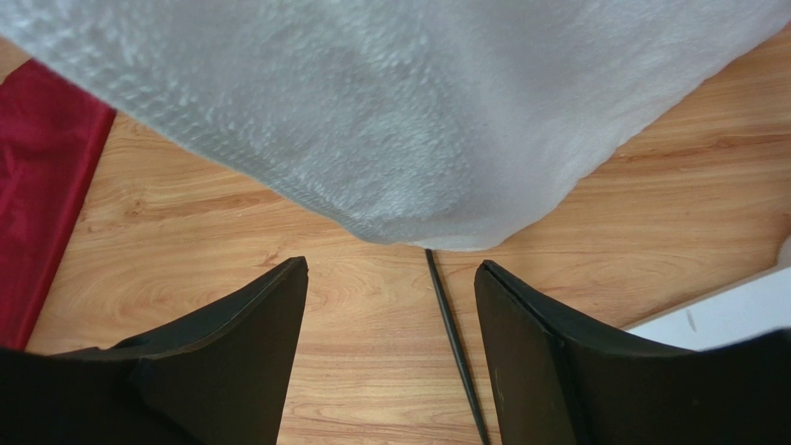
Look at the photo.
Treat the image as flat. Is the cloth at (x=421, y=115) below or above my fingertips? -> above
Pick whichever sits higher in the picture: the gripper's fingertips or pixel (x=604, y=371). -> the gripper's fingertips
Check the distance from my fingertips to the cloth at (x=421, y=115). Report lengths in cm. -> 7.6 centimeters
